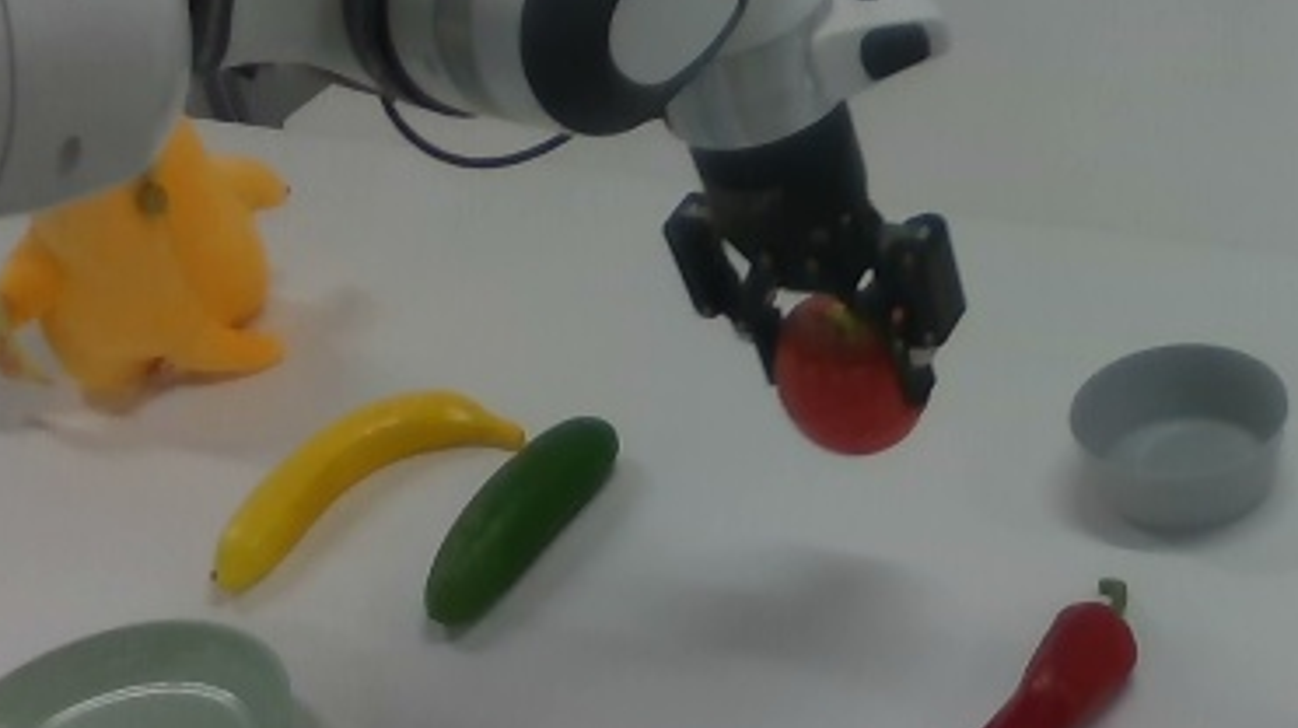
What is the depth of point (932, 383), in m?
1.016
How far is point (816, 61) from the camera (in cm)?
89.8
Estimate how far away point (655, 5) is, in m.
0.800
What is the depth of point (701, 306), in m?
1.037
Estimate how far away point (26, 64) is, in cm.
59.5
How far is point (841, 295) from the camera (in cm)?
98.2
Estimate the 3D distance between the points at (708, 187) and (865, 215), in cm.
7.3
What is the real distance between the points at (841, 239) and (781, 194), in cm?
4.7
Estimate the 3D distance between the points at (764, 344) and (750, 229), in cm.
10.8
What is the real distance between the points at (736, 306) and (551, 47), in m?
0.266
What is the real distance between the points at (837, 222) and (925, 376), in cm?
9.5
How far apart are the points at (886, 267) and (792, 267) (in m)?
0.045
